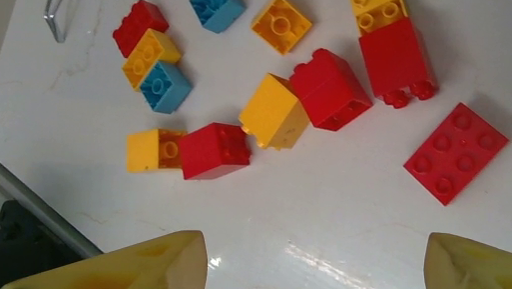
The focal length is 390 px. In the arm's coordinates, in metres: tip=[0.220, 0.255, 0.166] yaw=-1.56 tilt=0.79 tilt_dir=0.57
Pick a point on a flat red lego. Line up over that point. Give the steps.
Flat red lego: at (456, 152)
Going straight down, the gripper lands at: (440, 210)
Gap right in the image ~ 0.013 m
Gap up in the image ~ 0.032 m
Image right, in the arm's axes = (cos(yaw), sin(yaw)) = (cos(-1.56), sin(-1.56)) = (0.011, -1.000)
Image up, in the arm's axes = (-sin(yaw), cos(yaw)) = (1.000, 0.011)
Move = gap right * image right + gap up * image up = 0.013 * (0.011, -1.000) + 0.032 * (1.000, 0.011) = (0.032, -0.013) m
New position = tip + move = (0.220, 0.255) + (0.032, -0.013) = (0.252, 0.242) m
Length of the move = sqrt(0.032**2 + (-0.013)**2) = 0.035 m
Lined up to begin with (within 0.02 m)? 0.035 >= 0.02, so no
